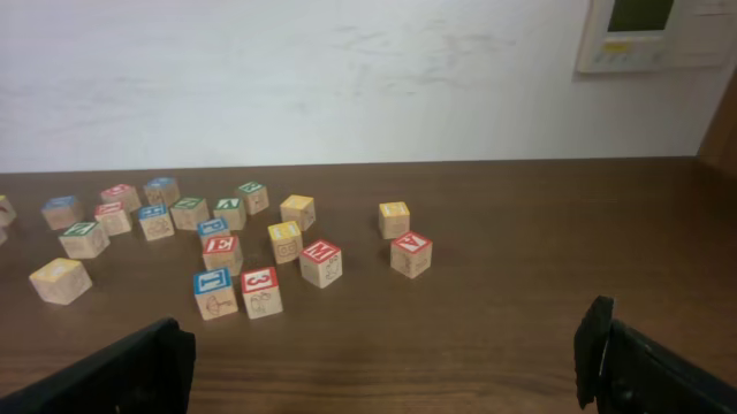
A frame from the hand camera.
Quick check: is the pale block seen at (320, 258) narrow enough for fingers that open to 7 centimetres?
Yes.
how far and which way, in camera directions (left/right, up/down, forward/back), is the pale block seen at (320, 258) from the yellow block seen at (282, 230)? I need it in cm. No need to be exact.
right 5; down 2; back 4
